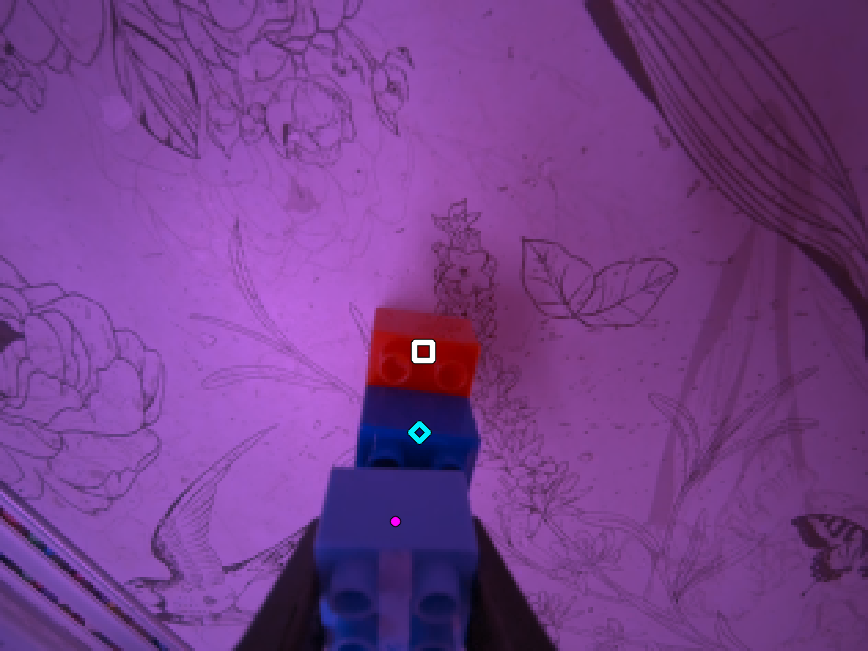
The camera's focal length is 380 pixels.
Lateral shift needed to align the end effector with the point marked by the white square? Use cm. right by 0.8 centimeters
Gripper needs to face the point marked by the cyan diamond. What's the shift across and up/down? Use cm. right by 0.6 centimeters and up by 2.2 centimeters
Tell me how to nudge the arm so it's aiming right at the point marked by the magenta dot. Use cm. left by 0.0 centimeters and up by 2.1 centimeters
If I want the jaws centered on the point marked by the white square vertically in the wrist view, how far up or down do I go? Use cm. up by 3.4 centimeters
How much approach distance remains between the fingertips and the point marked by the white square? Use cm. 3.1 centimeters
